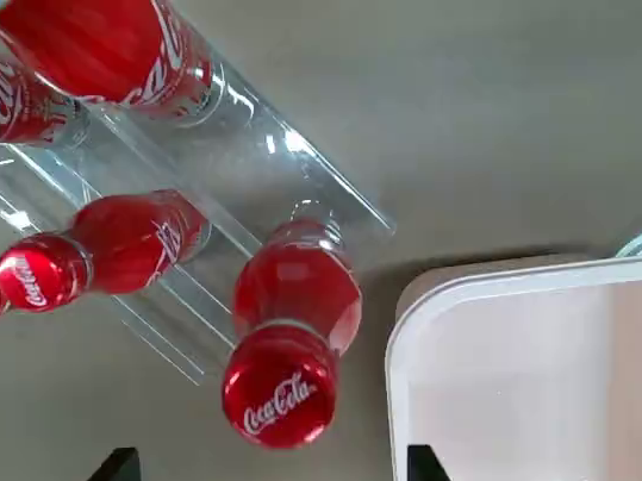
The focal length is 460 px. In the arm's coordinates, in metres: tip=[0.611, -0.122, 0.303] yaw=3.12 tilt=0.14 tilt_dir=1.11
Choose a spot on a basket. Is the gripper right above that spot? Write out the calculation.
Basket: pixel (540, 394)
Going straight down, the gripper lands at: (313, 270)
Error right in the picture ≈ 0.224 m
Error up in the picture ≈ -0.125 m
Picture right, in the arm's axes = (cos(yaw), sin(yaw)) = (cos(3.12), sin(3.12)) = (-1.000, 0.022)
Picture up, in the arm's axes = (-sin(yaw), cos(yaw)) = (-0.022, -1.000)
Move = error right × picture right + error up × picture up = 0.224 × (-1.000, 0.022) + (-0.125) × (-0.022, -1.000) = (-0.221, 0.130) m
Goal = tip + move = (0.611, -0.122) + (-0.221, 0.130) = (0.390, 0.008) m
Distance to move = √((-0.221)² + 0.130²) = 0.256 m
Lined up (within 0.02 m)? 0.256 ≥ 0.02, so no
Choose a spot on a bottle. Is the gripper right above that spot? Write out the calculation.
Bottle: pixel (281, 338)
Going straight down, the gripper lands at: (313, 270)
Error right in the picture ≈ 0.006 m (as if seen from straight overhead; perspective puts the point's pixel left of the landing spot)
Error up in the picture ≈ 0.050 m (as if seen from straight overhead; perspective puts the point's pixel below the landing spot)
Picture right, in the arm's axes = (cos(yaw), sin(yaw)) = (cos(3.12), sin(3.12)) = (-1.000, 0.022)
Picture up, in the arm's axes = (-sin(yaw), cos(yaw)) = (-0.022, -1.000)
Move = error right × picture right + error up × picture up = 0.006 × (-1.000, 0.022) + 0.050 × (-0.022, -1.000) = (-0.007, -0.050) m
Goal = tip + move = (0.611, -0.122) + (-0.007, -0.050) = (0.604, -0.172) m
Distance to move = √((-0.007)² + (-0.050)²) = 0.050 m
Lined up (within 0.02 m)? 0.050 ≥ 0.02, so no
